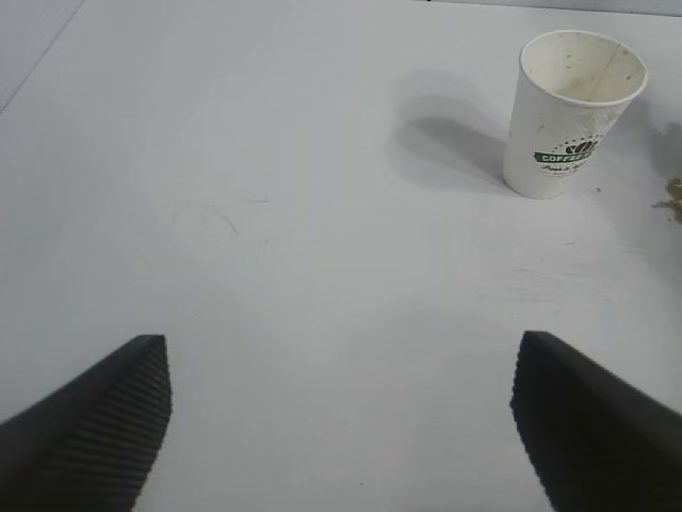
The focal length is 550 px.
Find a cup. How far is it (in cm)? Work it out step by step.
Position in the image: (569, 112)
Endpoints: (518, 77), (601, 142)
Span in pixels = sqrt((601 - 518)^2 + (142 - 77)^2) = 105 px
Actual span ≈ 7.9 cm
Depth = focal length * actual span / span in pixels = 550 * 7.9 / 105 = 41.4 cm
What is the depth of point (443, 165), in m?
0.50
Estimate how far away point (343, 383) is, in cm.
37.9
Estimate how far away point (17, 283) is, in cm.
42.3
